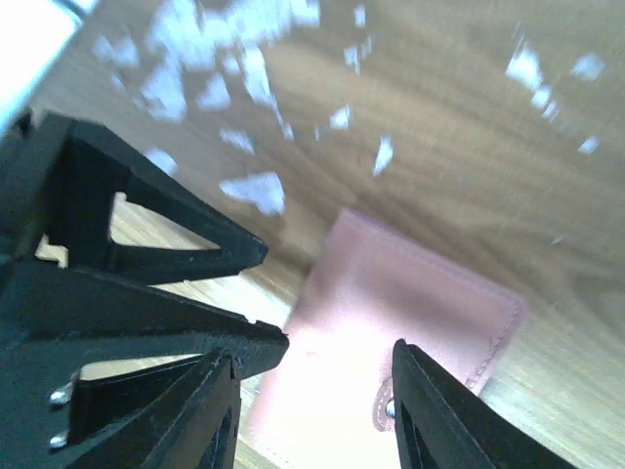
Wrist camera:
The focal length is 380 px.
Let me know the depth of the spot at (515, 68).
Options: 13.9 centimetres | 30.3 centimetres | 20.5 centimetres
13.9 centimetres
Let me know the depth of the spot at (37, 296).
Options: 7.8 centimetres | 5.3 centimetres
7.8 centimetres
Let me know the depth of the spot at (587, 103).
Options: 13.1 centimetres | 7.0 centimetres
13.1 centimetres
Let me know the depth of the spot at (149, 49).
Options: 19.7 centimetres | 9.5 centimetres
19.7 centimetres
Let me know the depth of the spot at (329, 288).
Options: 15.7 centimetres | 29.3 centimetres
15.7 centimetres
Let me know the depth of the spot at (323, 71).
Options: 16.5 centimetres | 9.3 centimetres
16.5 centimetres
